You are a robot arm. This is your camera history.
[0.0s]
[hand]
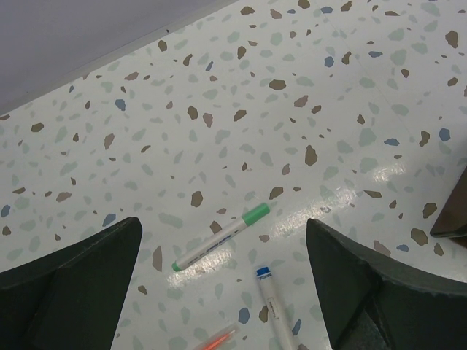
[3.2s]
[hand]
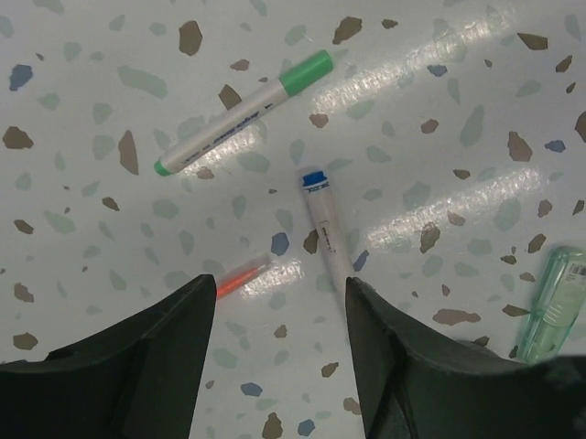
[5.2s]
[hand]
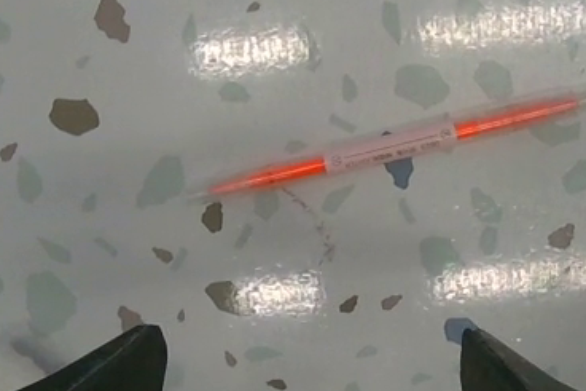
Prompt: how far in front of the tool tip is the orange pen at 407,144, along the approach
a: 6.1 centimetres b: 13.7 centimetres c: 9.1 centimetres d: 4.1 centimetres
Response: c

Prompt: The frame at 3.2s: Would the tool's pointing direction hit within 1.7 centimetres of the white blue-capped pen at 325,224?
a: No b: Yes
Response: a

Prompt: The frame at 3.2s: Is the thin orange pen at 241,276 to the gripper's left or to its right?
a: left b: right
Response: a

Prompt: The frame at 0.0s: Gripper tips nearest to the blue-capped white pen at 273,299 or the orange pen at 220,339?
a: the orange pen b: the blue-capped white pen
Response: b

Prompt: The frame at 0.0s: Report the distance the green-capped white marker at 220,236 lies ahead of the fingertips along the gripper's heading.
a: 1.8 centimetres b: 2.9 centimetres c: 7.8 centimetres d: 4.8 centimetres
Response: c

